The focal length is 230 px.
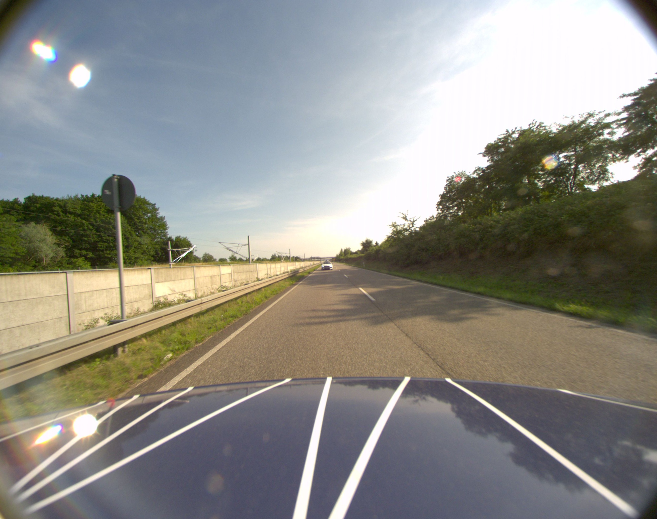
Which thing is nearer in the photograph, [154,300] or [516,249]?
[516,249]

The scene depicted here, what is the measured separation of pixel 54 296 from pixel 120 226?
62.7 m

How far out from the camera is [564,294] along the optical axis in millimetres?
8453

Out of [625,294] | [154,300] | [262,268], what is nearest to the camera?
[625,294]

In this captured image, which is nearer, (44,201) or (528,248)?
(528,248)

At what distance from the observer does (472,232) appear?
18.7 meters

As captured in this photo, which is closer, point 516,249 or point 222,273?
point 516,249

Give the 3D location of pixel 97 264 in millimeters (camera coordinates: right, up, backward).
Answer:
(-55324, -569, -54905)

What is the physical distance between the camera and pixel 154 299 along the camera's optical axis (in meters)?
15.9

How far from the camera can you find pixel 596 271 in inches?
357

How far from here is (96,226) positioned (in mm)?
55319

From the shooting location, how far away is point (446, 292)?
1084cm

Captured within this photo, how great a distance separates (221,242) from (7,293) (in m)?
26.8

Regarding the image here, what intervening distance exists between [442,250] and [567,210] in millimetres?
10757

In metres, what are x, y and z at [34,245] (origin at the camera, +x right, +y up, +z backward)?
(-53.28, 3.02, -41.56)

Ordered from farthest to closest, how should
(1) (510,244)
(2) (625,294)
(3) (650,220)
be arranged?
(1) (510,244), (3) (650,220), (2) (625,294)

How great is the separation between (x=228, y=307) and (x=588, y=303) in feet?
38.2

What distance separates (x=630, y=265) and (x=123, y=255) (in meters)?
77.9

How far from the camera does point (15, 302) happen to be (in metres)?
8.90

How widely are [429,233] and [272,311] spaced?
2266cm

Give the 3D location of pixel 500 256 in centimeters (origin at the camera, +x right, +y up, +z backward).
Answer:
(1219, 40, -1648)

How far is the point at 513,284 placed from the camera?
11.2m

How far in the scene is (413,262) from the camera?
2718 cm
